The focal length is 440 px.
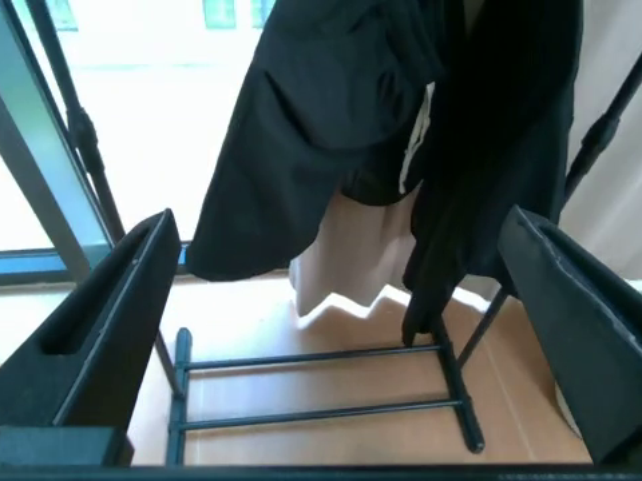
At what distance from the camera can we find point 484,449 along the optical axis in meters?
1.130

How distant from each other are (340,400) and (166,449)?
0.461 m

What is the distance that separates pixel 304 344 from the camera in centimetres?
130.2

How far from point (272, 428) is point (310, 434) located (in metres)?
0.102

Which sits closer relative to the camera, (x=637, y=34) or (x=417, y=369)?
(x=637, y=34)

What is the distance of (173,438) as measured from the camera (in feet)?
3.488

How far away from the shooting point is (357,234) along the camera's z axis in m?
1.146

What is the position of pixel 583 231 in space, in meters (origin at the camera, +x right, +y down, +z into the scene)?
(0.642, -0.021, 1.065)

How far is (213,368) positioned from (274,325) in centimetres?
22.7

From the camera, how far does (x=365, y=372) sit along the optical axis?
123.8 centimetres

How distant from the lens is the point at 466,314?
1396 millimetres

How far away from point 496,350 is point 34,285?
1.484m

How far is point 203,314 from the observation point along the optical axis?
1.363 m

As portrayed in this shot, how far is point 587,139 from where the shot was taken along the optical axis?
64.5 cm

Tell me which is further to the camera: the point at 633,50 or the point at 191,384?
the point at 191,384

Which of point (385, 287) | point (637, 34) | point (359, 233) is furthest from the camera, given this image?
point (385, 287)

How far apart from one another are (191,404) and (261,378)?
196mm

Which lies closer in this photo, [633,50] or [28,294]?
[633,50]

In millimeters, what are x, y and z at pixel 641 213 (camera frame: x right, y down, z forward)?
(763, -65, 1038)

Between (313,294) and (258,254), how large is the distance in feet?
2.148

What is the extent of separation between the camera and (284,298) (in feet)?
4.658

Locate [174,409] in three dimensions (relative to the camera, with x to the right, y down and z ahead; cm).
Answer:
(-38.4, 44.3, 111.7)

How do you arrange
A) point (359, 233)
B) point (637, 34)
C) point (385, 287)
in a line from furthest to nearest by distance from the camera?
point (385, 287) → point (359, 233) → point (637, 34)
